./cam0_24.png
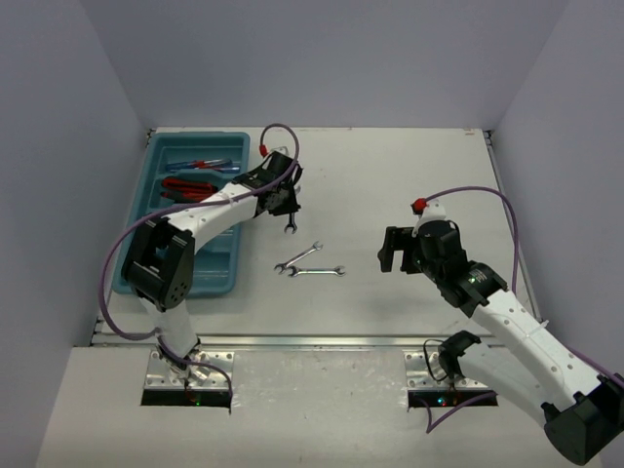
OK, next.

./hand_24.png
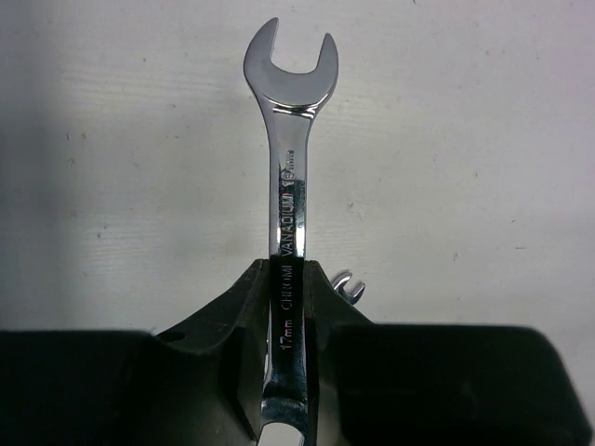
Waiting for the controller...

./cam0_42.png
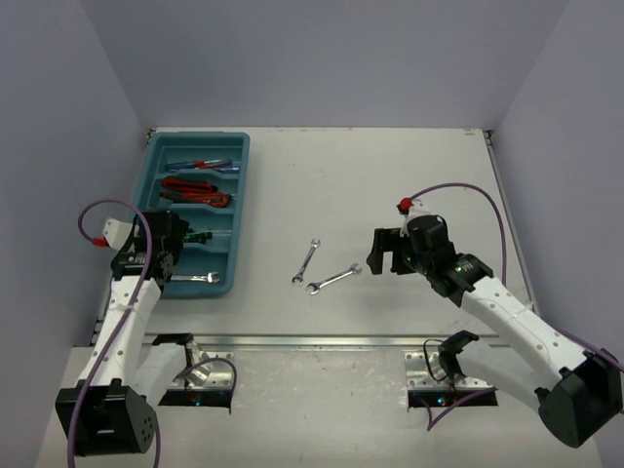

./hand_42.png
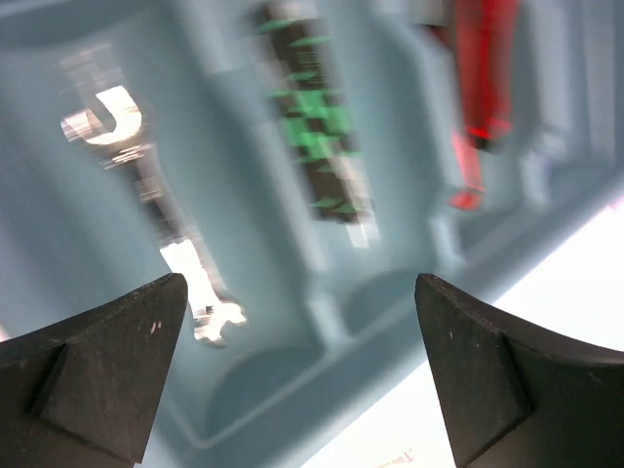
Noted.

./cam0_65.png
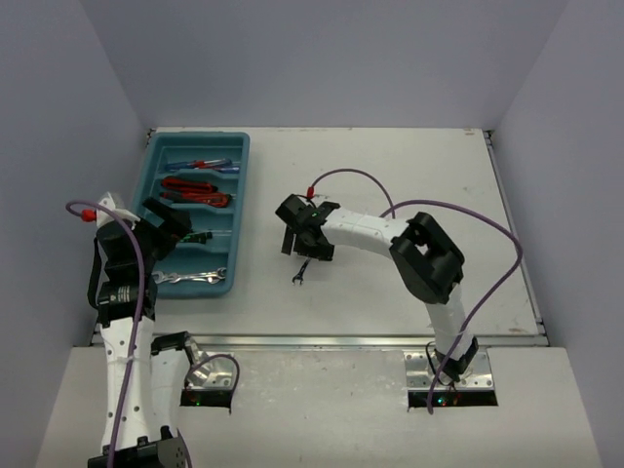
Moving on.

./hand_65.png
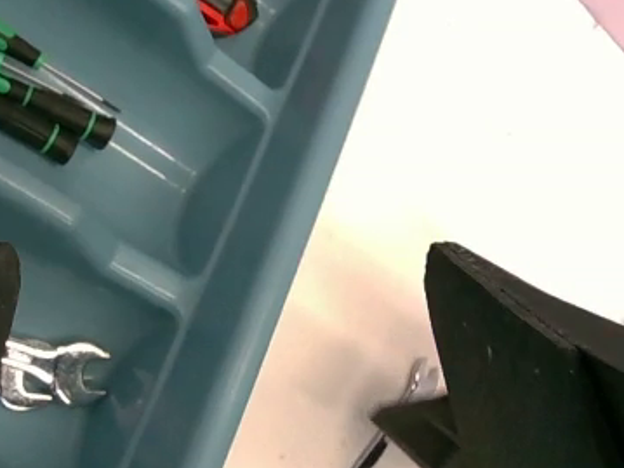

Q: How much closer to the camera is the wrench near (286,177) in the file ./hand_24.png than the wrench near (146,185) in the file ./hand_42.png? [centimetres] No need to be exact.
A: 11 centimeters
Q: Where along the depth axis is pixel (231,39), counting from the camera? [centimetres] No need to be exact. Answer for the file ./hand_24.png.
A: 21 centimeters
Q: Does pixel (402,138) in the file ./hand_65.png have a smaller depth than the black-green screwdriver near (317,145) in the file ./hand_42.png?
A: no
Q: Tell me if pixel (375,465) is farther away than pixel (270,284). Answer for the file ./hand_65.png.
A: yes
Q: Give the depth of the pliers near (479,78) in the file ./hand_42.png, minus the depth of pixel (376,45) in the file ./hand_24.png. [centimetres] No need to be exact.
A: 8 centimeters
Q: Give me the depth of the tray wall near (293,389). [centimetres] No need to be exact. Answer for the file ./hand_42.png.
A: 26 centimeters
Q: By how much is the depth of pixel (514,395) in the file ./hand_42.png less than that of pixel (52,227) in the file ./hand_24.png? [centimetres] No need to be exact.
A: 13 centimeters
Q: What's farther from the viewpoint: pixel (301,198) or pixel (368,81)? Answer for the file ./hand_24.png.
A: pixel (368,81)
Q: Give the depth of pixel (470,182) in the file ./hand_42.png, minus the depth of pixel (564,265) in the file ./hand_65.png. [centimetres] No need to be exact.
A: -28 centimeters
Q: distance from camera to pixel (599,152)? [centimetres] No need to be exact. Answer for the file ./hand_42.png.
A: 39 centimeters
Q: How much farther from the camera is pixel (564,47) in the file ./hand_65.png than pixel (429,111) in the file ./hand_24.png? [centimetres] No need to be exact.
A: 43 centimeters
